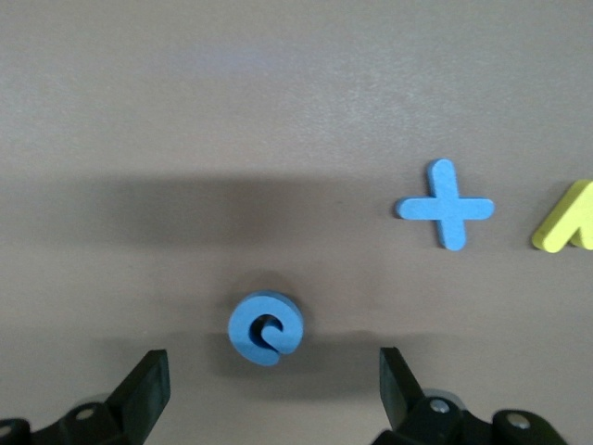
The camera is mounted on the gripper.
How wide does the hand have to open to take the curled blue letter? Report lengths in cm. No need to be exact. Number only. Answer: 3
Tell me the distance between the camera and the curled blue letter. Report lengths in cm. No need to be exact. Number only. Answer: 15
